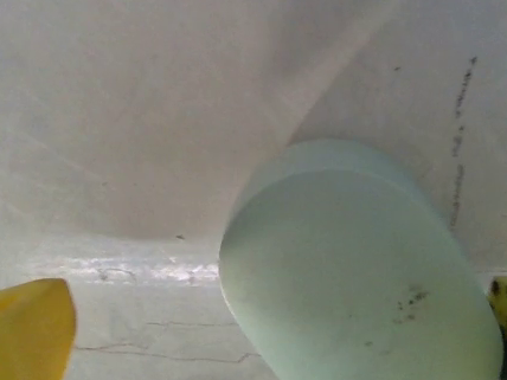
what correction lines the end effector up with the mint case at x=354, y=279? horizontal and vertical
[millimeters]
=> 12 millimeters right / 15 millimeters up
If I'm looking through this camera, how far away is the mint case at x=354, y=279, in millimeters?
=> 77 millimeters
